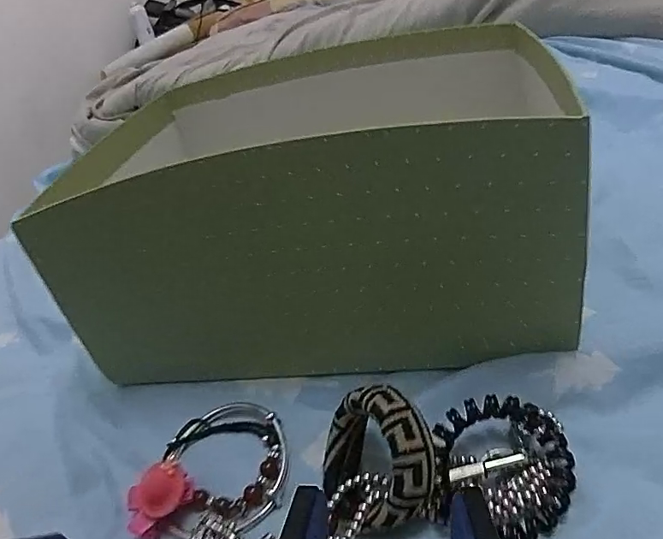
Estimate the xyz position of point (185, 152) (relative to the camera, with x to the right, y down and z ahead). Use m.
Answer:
(-0.107, -0.088, 0.371)

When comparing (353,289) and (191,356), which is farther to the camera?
(191,356)

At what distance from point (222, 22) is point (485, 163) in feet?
5.056

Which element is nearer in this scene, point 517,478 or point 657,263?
point 517,478

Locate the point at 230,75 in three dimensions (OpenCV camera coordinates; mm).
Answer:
(-69, -133, 337)

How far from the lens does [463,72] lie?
1.009ft

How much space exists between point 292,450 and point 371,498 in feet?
0.167

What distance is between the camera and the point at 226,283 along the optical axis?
0.213 meters

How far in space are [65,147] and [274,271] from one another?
4.707 ft

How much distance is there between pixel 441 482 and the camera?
15.5cm

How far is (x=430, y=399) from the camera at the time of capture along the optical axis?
7.86 inches

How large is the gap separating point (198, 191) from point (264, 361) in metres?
0.085

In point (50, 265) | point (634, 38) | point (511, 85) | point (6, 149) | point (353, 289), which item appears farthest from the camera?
point (6, 149)

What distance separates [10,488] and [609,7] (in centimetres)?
80.6

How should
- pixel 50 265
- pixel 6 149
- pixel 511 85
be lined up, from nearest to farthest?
pixel 50 265
pixel 511 85
pixel 6 149

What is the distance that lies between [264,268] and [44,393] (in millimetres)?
192

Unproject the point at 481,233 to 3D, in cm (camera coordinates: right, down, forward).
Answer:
(5.1, -1.3, 17.7)

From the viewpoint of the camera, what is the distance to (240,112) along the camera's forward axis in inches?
13.81

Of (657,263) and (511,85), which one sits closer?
(657,263)

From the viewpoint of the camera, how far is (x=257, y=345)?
9.04 inches

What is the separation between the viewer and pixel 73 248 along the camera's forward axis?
216 mm

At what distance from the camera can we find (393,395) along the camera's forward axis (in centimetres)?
16.3

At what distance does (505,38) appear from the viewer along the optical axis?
11.35 inches
